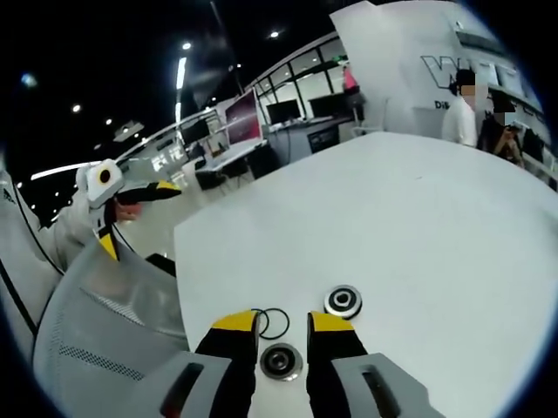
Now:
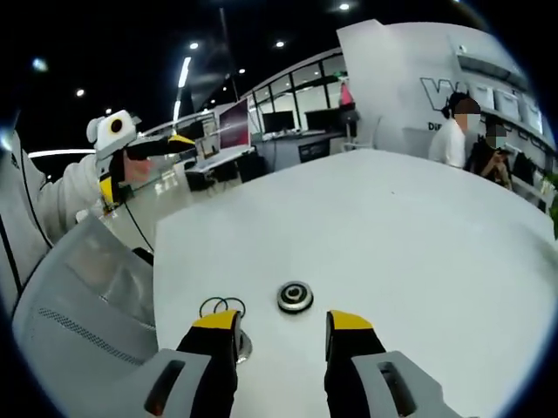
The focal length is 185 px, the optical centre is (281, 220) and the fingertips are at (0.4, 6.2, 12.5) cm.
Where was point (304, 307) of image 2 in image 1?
[353, 314]
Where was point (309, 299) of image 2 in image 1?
[358, 304]
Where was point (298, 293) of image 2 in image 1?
[347, 299]
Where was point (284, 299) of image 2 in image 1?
[333, 306]
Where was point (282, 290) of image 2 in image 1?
[330, 296]
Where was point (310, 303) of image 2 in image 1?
[359, 309]
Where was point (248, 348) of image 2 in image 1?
[300, 365]
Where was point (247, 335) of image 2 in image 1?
[297, 351]
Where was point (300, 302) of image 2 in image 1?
[350, 309]
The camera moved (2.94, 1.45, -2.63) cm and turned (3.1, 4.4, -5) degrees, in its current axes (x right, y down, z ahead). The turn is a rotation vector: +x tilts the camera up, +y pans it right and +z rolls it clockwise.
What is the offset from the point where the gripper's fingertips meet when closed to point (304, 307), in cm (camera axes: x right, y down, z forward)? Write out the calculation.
In image 1: (353, 314)
Lens distortion: too large to triangulate
Estimated depth: about 19.1 cm
Right of the camera: about 2.6 cm
Down from the camera: about 9.8 cm
From the fingertips = (right, down, depth) - fingertips = (2.6, 9.8, 19.1) - (0.4, 6.2, 12.5) = (2.2, 3.6, 6.6) cm
Would closing now pinch that exact spot? no
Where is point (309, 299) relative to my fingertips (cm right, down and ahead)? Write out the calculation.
In image 1: (358, 304)
Lens distortion: too large to triangulate
Estimated depth: about 19.6 cm
Right of the camera: about 3.2 cm
Down from the camera: about 9.0 cm
From the fingertips = (right, down, depth) - fingertips = (3.2, 9.0, 19.6) - (0.4, 6.2, 12.5) = (2.8, 2.8, 7.1) cm
Would closing now pinch that exact spot? no
